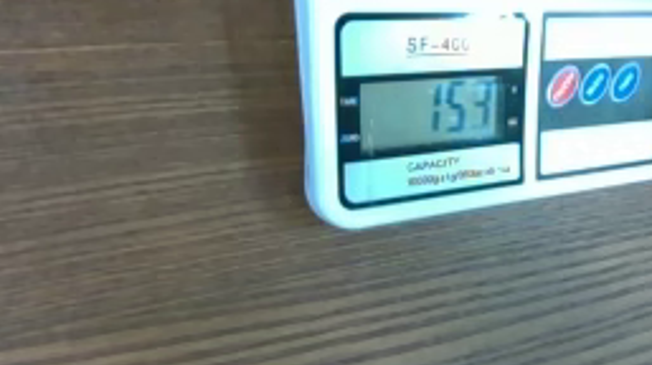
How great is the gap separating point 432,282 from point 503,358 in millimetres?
43

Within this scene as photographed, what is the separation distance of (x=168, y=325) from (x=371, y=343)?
64 mm

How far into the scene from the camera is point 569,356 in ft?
0.985

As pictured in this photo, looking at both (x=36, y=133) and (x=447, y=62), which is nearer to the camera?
(x=36, y=133)

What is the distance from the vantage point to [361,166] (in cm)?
24.0

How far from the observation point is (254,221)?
9.68 inches

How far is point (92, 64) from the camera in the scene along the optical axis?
225 mm

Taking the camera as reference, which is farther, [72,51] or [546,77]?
[546,77]

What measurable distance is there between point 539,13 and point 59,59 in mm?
138

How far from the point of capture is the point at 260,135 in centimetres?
24.5

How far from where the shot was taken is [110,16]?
0.744 ft

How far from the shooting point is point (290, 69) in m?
0.247

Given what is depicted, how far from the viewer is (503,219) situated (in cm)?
28.3

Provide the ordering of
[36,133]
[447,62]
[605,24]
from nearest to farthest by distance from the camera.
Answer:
[36,133] → [447,62] → [605,24]

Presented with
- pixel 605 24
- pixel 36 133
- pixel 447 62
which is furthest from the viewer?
pixel 605 24

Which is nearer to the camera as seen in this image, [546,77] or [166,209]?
[166,209]

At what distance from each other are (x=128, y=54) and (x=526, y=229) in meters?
0.143

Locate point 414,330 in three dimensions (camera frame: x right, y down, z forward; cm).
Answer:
(3.0, 4.9, 27.1)

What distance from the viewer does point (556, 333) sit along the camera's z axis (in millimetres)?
297

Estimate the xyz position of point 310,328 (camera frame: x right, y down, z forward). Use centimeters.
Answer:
(-0.4, 4.5, 25.5)

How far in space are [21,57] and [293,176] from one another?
0.249 ft

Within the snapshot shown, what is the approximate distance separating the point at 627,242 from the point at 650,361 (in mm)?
54

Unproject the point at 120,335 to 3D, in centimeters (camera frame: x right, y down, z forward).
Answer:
(-5.4, 4.2, 23.3)
